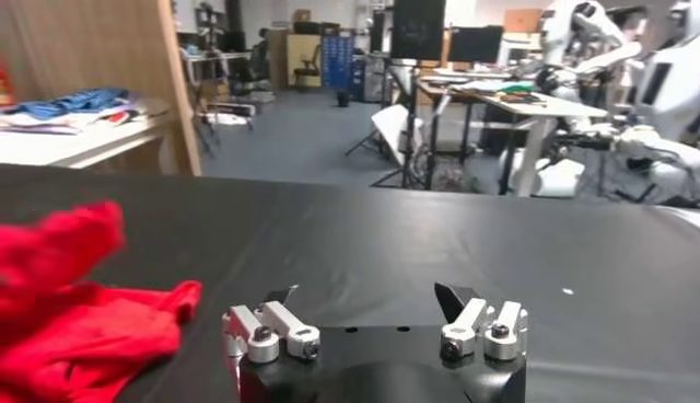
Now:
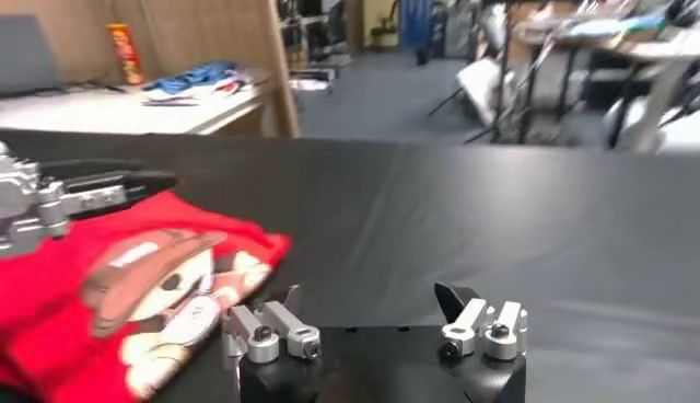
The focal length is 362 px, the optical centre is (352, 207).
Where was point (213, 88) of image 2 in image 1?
[96, 116]
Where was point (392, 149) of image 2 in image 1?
[280, 189]
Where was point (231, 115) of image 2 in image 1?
[117, 147]
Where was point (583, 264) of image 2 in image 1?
hidden
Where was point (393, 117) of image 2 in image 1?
[311, 155]
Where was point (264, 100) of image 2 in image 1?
[160, 132]
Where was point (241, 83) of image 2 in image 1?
[132, 113]
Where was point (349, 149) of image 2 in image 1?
[235, 188]
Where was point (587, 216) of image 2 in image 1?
[458, 258]
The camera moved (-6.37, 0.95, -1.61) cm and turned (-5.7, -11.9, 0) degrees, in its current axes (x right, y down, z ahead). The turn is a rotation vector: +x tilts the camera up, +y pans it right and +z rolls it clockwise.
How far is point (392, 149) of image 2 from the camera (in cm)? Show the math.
Match in image 1: (280, 189)
Lens distortion: small
Without the rotation = (280, 189) rotated by (5.7, 11.9, 0) degrees = (356, 153)
Parallax in x = 356 - 392 = -36 px
Pixels from centre = 356 - 352 = 4 px
Depth = (focal length × move right - pixels from centre × move ahead) / parallax = (362 × (-6.37) - 4 × (-1.61)) / (-36) = (-2305.94 - (-6.44)) / (-36) = -2299.5 / (-36) = 63.9 cm
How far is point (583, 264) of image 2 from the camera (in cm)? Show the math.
Match in image 1: hidden, so can't triangulate
Estimated depth ≈ 36.2 cm
